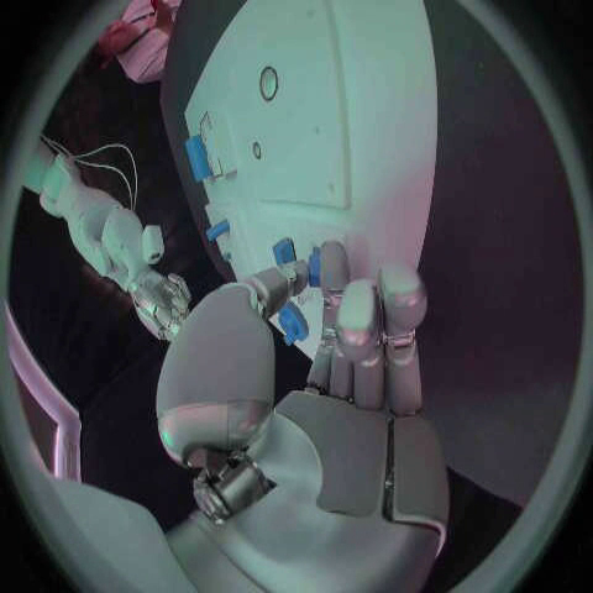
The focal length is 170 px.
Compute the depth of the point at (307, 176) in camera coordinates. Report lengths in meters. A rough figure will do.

0.11 meters

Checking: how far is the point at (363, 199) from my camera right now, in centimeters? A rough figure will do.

9 centimeters

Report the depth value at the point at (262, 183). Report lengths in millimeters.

145 millimeters

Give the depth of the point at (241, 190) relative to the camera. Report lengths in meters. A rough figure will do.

0.18 meters

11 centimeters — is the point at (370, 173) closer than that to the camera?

yes

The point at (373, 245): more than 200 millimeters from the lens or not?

no

